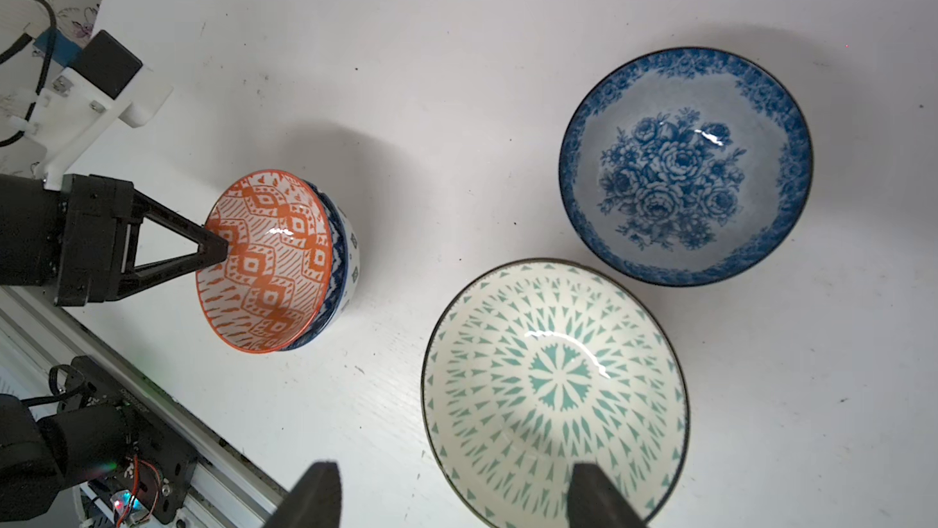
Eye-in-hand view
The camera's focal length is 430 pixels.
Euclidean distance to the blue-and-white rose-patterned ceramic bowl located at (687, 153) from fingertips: 0.24m
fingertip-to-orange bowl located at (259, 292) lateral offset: left by 0.15m
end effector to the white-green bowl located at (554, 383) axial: 0.12m
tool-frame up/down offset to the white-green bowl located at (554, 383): down by 0.08m
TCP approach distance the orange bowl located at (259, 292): 0.22m
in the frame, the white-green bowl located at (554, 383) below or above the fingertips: above
